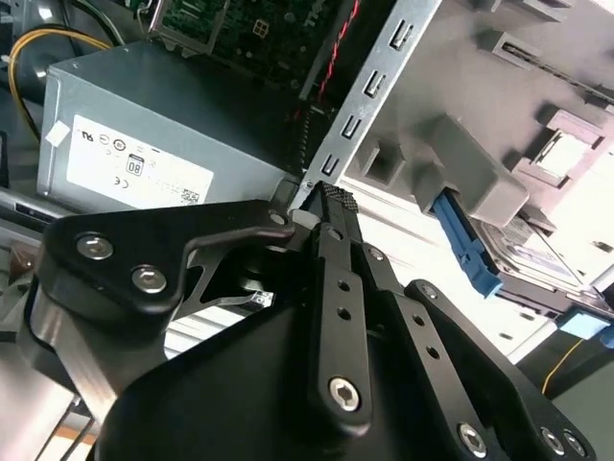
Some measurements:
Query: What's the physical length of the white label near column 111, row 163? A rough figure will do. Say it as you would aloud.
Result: Eight centimetres
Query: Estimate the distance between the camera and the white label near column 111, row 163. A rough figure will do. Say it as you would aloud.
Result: Twenty-one centimetres
